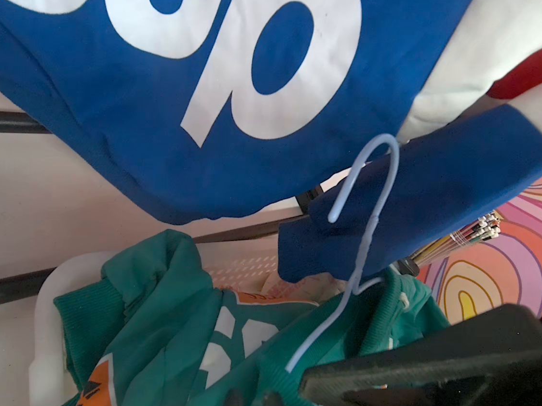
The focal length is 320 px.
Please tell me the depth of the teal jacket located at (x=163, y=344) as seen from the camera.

211 mm.

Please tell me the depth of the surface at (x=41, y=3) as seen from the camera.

172 mm.

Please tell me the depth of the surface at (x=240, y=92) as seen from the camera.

203 mm.

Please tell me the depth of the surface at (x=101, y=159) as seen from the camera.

252 mm.

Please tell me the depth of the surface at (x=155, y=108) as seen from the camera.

219 mm.

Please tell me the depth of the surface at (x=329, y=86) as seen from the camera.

184 mm.

